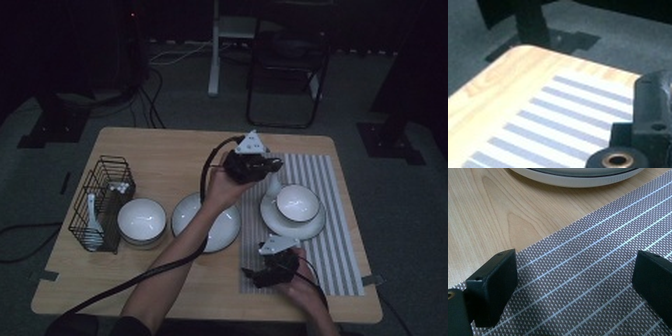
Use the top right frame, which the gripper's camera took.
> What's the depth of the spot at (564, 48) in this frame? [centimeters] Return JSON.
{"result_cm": 154.6}
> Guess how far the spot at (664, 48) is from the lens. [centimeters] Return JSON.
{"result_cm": 144.6}
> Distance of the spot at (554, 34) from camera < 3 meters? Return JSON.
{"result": true}
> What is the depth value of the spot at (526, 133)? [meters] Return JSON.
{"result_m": 0.405}
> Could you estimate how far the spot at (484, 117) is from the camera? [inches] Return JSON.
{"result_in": 17.2}
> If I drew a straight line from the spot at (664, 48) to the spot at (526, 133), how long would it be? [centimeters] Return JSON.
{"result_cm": 115.1}
